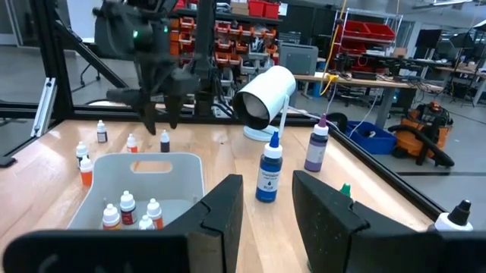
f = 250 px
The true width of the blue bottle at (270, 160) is 3.3 centimetres.
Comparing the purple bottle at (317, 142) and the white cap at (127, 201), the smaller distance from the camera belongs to the white cap.
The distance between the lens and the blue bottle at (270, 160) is 35.8 centimetres.
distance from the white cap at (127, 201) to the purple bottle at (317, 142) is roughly 33.0 centimetres
